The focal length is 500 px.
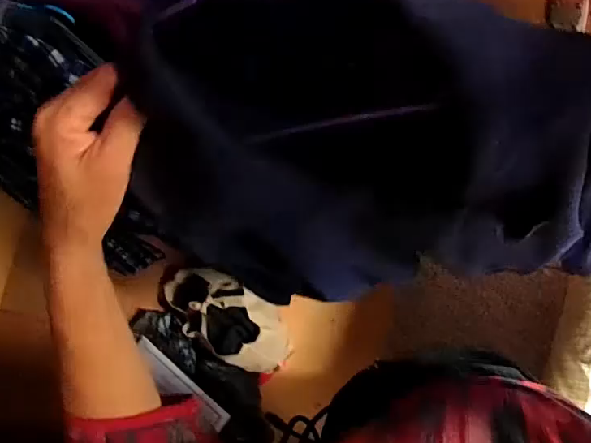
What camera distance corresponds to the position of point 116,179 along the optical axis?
0.27m

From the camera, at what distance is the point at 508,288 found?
1.26 metres

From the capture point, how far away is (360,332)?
132.0cm

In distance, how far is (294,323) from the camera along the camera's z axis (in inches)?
53.13

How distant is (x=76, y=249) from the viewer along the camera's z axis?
0.27m

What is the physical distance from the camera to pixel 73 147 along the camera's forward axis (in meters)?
0.25

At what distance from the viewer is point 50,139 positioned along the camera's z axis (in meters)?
0.24

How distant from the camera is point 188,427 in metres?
0.38
